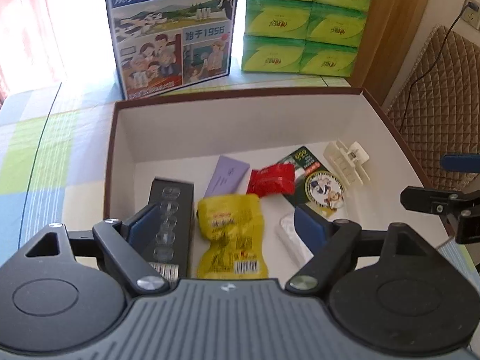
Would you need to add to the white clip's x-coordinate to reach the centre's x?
no
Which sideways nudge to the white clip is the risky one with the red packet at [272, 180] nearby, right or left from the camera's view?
left
